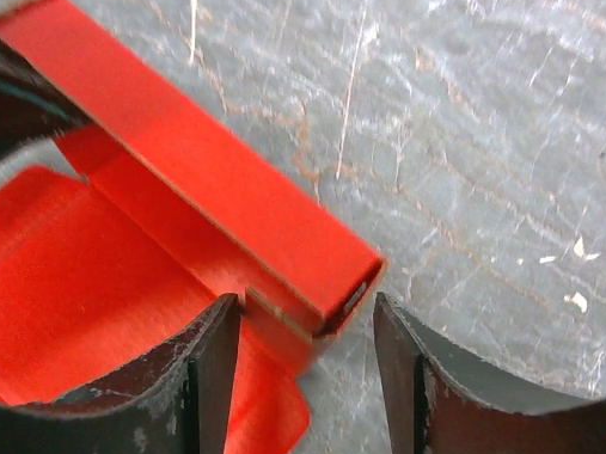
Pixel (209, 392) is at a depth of 101 mm.
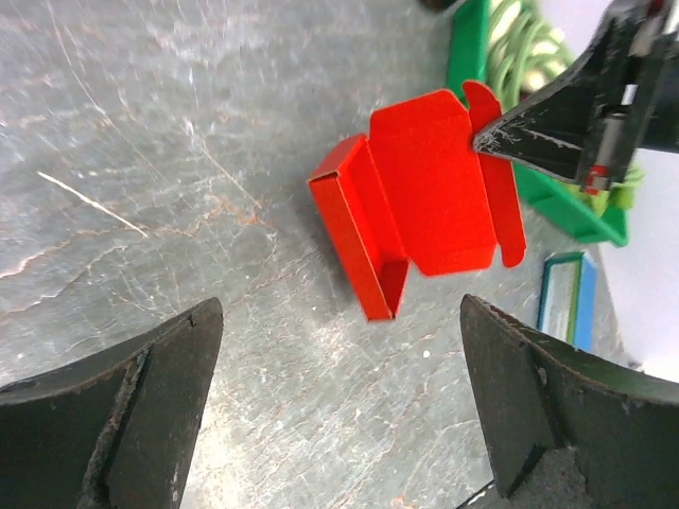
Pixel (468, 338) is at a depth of 140 mm.
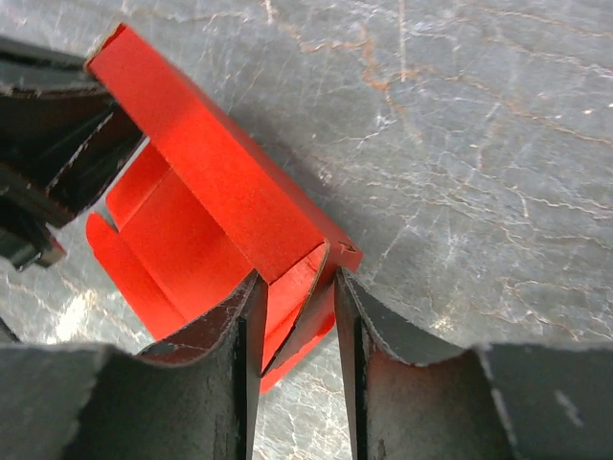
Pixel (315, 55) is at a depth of 218 mm.
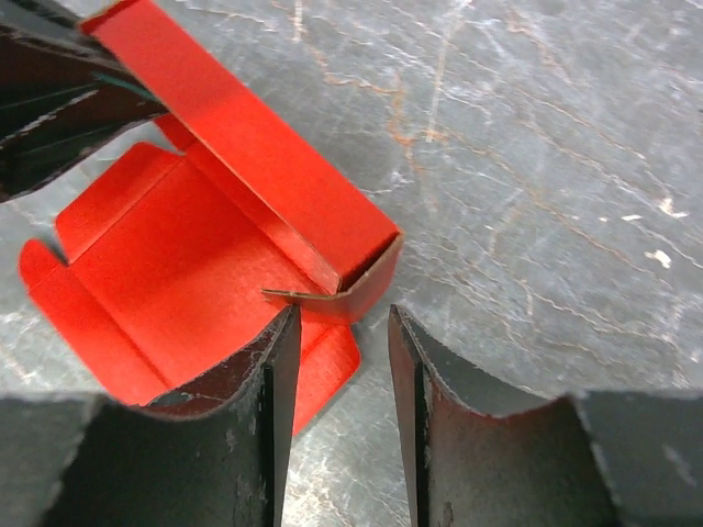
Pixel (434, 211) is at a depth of 208 mm.
